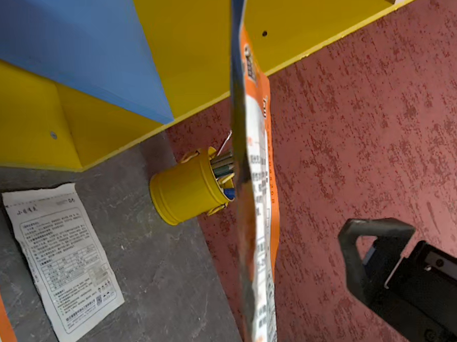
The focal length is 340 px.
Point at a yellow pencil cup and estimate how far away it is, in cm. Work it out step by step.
Position in the image: (187, 194)
Edge pixels: (151, 198), (215, 179)
Span in the image = √((215 - 151)² + (198 - 179)²) = 67 px
Actual span ≈ 11.4 cm
Distance = focal length · actual span / span in the image = 340 · 11.4 / 67 = 57.9 cm
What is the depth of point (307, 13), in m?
0.353
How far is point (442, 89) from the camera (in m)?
0.664
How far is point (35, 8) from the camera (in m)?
0.223
